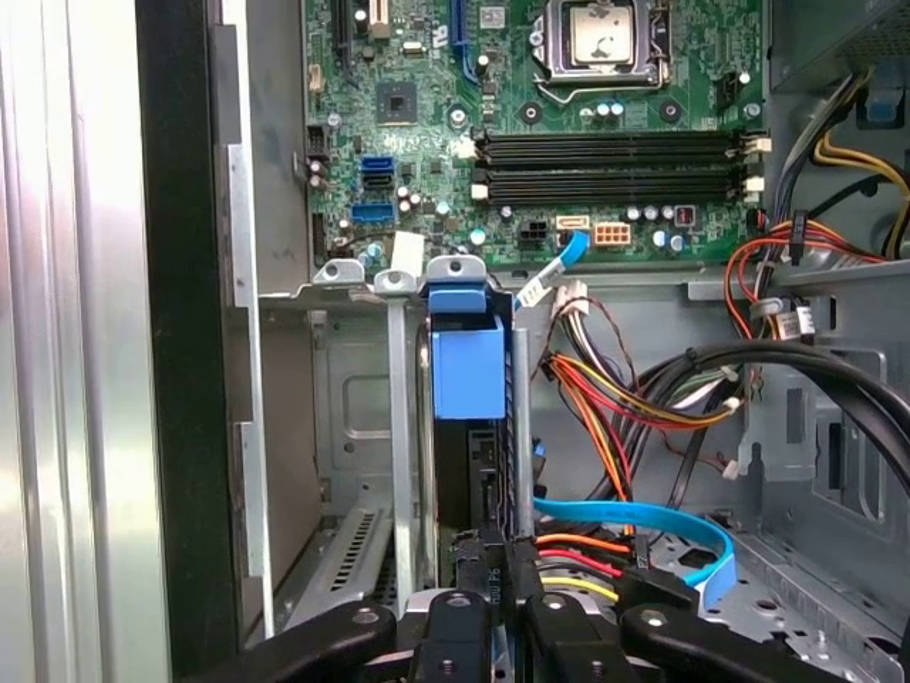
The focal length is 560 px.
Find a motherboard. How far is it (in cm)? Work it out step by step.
Location: (485, 127)
Edge pixels: (307, 135), (761, 135)
Size in pixels = 761 − 307 = 454 px
True size ≈ 23.8 cm
Depth = focal length × true size / size in pixels = 560 × 23.8 / 454 = 29.4 cm
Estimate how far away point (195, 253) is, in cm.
15.1
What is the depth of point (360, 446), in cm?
32.8
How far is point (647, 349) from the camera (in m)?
0.323
